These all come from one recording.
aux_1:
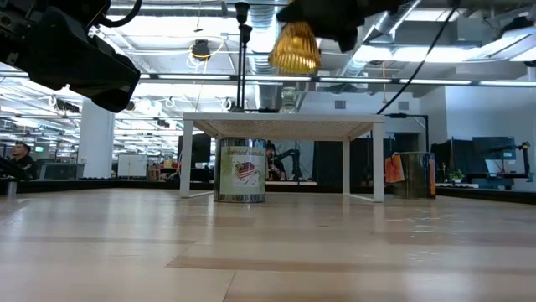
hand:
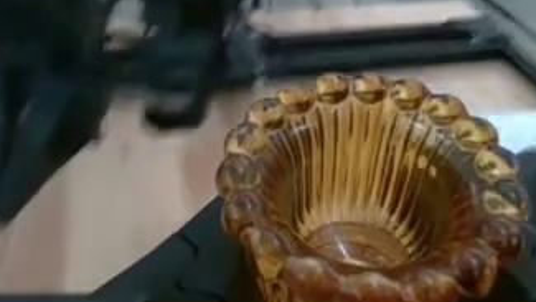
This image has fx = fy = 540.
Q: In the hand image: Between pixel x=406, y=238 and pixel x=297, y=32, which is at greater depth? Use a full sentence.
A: Of pixel x=406, y=238 and pixel x=297, y=32, the one sitting further away is pixel x=297, y=32.
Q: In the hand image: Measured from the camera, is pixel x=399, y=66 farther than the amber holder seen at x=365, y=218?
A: yep
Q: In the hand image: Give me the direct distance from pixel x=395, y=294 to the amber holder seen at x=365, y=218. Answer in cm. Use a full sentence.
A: Between pixel x=395, y=294 and the amber holder seen at x=365, y=218, the distance is 3.1 centimetres.
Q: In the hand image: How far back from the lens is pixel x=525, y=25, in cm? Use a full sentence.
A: Along the camera's viewing axis, pixel x=525, y=25 is 267.6 centimetres out.
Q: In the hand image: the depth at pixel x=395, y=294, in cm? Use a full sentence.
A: The estimated depth of pixel x=395, y=294 from the camera is 6.6 centimetres.
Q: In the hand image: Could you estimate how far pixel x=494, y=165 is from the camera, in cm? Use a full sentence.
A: The estimated depth of pixel x=494, y=165 from the camera is 7.7 centimetres.
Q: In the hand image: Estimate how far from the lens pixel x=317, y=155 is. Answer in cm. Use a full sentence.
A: Looking through the camera, pixel x=317, y=155 is about 9.1 centimetres away.
